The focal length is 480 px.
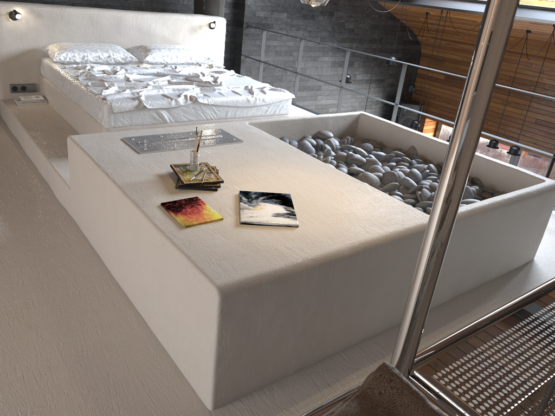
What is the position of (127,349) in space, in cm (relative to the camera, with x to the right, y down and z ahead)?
(-67, 64, 216)

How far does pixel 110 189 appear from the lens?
2.43m

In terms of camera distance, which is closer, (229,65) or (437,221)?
(437,221)

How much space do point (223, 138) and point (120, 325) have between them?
1.43 m

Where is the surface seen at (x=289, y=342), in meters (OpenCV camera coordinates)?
(0.05, 0.57, 2.01)

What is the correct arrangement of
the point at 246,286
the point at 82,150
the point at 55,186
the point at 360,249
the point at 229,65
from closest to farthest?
1. the point at 246,286
2. the point at 360,249
3. the point at 82,150
4. the point at 55,186
5. the point at 229,65

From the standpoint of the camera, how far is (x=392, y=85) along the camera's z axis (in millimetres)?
10337

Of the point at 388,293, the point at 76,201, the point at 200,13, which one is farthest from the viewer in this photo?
the point at 200,13

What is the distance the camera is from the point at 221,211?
2217mm

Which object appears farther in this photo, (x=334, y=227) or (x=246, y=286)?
(x=334, y=227)

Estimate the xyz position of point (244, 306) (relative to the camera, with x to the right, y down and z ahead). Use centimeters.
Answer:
(-12, 36, 176)

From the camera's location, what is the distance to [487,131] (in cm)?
957

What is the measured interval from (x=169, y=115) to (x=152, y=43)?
2.10 meters

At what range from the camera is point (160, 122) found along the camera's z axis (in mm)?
3865

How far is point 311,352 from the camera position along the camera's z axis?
2147 millimetres

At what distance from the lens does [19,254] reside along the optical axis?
2.75 metres

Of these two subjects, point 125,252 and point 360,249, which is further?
point 125,252

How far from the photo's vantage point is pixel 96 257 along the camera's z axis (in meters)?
2.81

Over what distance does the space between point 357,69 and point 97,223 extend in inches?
308

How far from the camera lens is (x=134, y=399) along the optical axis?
192cm

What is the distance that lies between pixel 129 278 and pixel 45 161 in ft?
5.51

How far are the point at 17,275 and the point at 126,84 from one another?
2.08 meters

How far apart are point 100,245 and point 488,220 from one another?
220cm
